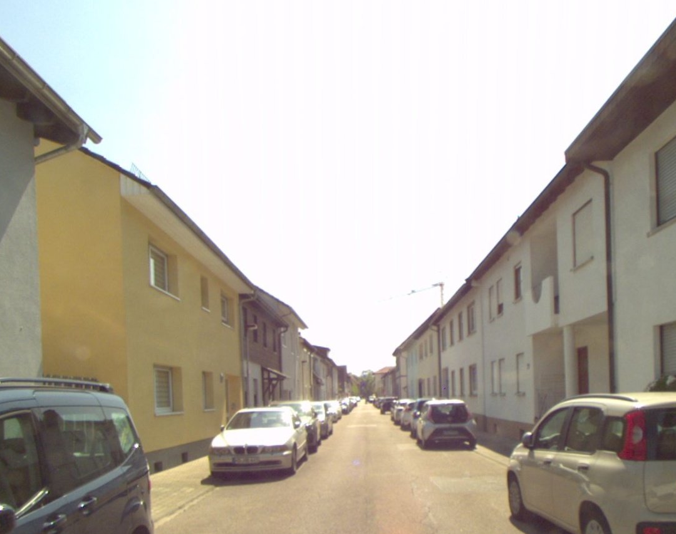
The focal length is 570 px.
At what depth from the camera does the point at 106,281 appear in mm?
11433

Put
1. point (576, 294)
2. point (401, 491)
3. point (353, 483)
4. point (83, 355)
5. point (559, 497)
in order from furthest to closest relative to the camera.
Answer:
1. point (576, 294)
2. point (83, 355)
3. point (353, 483)
4. point (401, 491)
5. point (559, 497)

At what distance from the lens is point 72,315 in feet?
37.3

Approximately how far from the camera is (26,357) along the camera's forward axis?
824 cm

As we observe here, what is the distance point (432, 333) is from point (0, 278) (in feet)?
110

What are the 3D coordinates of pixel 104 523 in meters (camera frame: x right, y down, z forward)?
(-1.56, 1.69, 3.60)

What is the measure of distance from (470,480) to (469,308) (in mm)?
16882

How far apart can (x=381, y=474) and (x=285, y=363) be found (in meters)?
22.5

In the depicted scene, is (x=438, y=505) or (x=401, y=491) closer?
(x=438, y=505)

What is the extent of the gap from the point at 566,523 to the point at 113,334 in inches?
361

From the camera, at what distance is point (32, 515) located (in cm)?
295

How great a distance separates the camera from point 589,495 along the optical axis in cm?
439

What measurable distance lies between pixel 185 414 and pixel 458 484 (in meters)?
7.53

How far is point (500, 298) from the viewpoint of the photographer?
2062 cm

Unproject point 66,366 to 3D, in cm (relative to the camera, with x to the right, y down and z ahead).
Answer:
(-525, 195, 1116)

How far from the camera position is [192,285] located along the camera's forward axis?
1602cm

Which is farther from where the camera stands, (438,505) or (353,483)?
(353,483)

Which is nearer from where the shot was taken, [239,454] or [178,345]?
[239,454]

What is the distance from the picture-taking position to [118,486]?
4010 millimetres

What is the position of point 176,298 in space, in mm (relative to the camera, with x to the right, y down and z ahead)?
(-4043, 851, 14788)

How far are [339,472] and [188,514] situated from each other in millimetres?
4585

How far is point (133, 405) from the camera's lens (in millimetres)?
11280

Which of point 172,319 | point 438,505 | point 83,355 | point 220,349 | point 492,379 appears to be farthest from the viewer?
point 492,379
